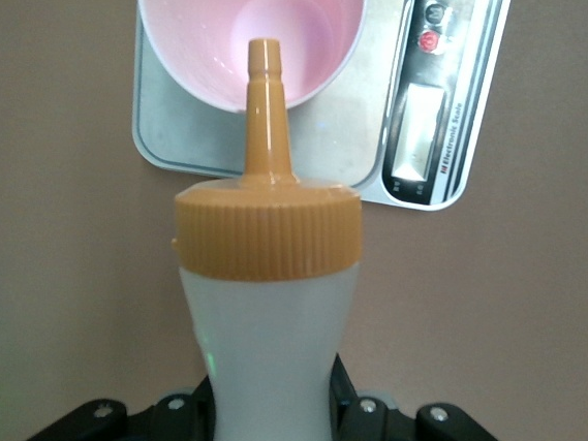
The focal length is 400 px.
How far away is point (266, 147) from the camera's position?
4.20 inches

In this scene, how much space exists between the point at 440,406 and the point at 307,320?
0.164ft

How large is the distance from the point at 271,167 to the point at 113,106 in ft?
0.696

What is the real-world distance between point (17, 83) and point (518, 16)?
1.065ft

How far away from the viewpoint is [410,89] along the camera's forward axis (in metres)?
0.229

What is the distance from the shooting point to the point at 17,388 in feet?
1.091

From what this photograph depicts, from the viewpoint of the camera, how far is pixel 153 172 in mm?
280

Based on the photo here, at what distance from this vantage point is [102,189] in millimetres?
286

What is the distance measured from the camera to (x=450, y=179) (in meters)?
0.239

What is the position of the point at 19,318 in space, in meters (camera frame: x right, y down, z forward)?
(-0.214, 0.077, 0.318)

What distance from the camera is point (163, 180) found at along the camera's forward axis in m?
0.280

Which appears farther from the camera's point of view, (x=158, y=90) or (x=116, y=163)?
(x=116, y=163)

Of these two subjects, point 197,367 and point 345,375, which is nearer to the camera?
point 345,375

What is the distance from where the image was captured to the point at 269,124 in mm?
108

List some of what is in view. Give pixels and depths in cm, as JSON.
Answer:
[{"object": "whitish sauce bottle", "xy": [271, 318], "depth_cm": 9.7}, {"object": "pink cup", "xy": [200, 38], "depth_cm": 18.2}]

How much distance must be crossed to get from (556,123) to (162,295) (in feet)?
0.961

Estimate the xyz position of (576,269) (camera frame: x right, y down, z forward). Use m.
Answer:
(0.193, 0.033, 0.262)

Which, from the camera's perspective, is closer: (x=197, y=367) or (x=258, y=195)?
(x=258, y=195)
